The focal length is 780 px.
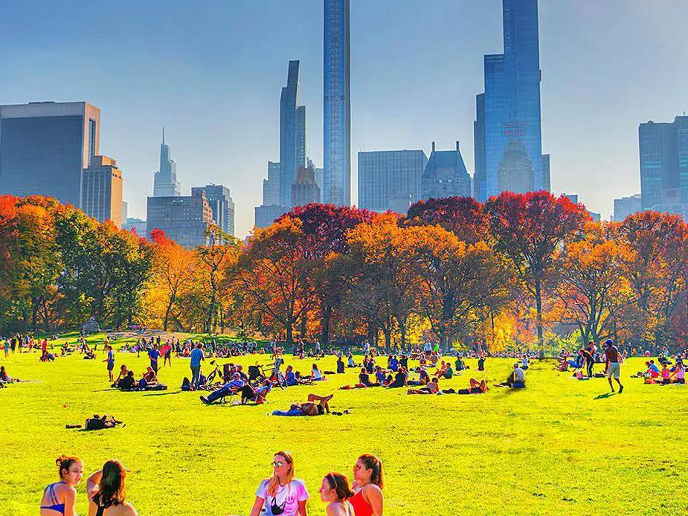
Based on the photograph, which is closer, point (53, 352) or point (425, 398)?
point (425, 398)

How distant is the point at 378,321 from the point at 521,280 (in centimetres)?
1365

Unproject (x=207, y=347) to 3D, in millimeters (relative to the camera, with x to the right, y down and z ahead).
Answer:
(-10646, 6910, 61716)

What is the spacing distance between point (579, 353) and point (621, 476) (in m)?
27.7

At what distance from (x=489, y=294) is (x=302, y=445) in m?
46.1

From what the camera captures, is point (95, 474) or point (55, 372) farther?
point (55, 372)

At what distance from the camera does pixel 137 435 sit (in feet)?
58.4

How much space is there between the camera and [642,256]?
63196 mm

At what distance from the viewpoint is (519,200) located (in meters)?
73.0

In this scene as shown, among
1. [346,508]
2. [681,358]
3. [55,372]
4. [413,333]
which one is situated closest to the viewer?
[346,508]

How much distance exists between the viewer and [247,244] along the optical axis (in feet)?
245

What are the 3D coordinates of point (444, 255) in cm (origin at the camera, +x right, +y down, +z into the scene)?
(760, -26, 5924)

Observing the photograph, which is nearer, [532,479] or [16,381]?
[532,479]

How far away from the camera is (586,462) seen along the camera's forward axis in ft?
46.9

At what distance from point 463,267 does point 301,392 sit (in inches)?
1288

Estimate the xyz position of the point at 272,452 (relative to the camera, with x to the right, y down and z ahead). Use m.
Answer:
(-1.39, 3.74, 15.48)

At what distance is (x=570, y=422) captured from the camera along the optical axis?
1989 cm

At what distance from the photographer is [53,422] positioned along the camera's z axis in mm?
19883

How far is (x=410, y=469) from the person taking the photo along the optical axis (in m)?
13.9

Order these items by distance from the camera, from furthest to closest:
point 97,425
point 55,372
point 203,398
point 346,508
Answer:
point 55,372, point 203,398, point 97,425, point 346,508

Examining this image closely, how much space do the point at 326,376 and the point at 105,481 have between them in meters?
27.7

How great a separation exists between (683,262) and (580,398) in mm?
42211

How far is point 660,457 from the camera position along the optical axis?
14.6 metres
